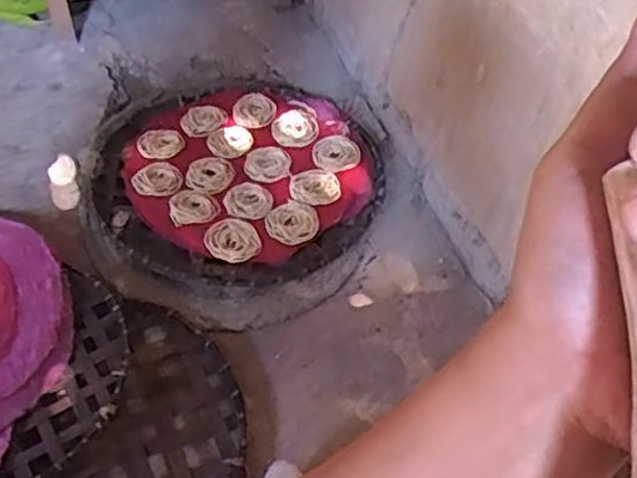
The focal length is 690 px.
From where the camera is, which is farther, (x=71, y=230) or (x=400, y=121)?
(x=400, y=121)

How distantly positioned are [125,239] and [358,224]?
310 mm

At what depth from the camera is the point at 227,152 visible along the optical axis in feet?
3.339

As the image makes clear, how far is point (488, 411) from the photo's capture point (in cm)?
22.2

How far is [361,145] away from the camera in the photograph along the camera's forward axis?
1032 millimetres

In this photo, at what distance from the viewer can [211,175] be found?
3.213 ft

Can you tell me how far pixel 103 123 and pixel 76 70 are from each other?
0.177 m

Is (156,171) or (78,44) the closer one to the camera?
(156,171)

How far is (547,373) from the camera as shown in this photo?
21.0 cm

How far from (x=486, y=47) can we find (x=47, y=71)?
2.327 feet

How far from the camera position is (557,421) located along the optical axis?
20.9 cm

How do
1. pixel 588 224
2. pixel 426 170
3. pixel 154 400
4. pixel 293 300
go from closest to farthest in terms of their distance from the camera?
pixel 588 224 < pixel 154 400 < pixel 293 300 < pixel 426 170

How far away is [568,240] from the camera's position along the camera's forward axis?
20.4cm

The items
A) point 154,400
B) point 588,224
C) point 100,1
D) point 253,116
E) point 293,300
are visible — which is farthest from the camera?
point 100,1

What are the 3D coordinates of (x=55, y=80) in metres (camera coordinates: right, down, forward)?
(-0.423, -0.255, 1.101)

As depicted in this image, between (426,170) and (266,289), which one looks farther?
(426,170)

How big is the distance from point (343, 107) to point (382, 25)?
0.136 metres

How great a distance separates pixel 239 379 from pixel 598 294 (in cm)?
61.0

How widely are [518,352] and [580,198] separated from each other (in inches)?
1.97

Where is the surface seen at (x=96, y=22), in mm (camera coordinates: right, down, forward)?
(-389, -380, 1208)

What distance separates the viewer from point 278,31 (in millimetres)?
1267

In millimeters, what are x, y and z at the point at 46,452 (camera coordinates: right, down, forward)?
(-269, 211, 658)

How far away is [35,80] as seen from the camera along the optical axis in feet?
3.581
